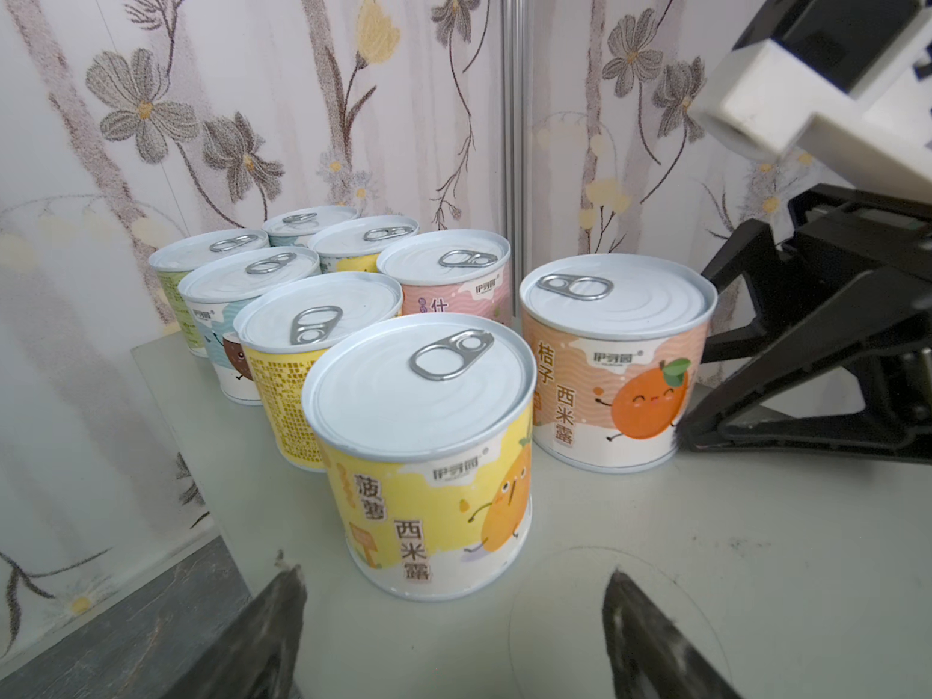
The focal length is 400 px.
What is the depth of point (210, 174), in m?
0.502
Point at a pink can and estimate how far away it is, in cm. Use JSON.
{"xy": [447, 266], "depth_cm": 21.1}
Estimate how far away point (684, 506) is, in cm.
15.0
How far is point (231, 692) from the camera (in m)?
0.065
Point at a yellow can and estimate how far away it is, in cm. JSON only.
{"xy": [419, 394], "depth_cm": 12.5}
